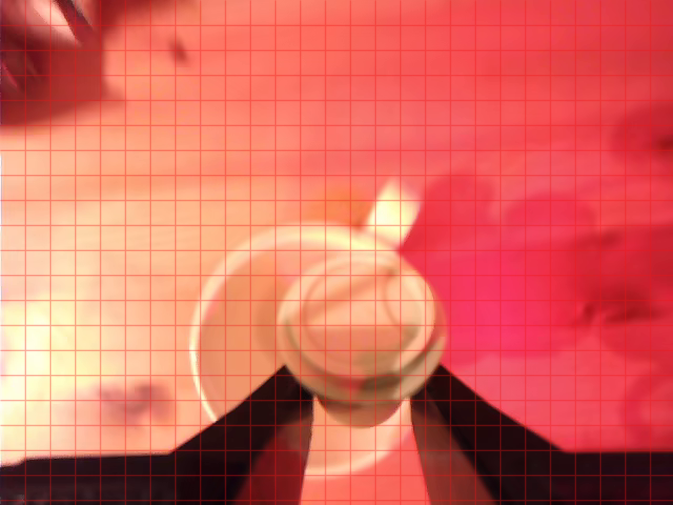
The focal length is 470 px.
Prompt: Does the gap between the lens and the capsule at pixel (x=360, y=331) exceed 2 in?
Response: Yes

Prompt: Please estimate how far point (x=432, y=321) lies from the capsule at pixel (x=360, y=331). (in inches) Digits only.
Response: 0.6

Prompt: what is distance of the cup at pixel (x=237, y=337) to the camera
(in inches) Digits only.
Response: 6.4

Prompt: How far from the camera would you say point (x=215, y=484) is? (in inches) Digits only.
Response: 2.4

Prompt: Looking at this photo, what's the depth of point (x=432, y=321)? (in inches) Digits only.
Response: 3.6

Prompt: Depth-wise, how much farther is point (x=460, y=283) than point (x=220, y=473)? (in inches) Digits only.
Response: 6.6

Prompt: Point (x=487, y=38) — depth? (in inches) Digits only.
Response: 9.2

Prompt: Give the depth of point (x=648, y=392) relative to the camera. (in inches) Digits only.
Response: 9.2

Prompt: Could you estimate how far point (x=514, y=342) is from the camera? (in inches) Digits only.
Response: 9.1

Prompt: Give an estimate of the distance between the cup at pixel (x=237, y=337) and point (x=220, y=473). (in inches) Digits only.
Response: 4.0

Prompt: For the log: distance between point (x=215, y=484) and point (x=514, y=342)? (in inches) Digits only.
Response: 7.8

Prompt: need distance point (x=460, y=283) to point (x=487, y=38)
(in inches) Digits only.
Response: 4.7

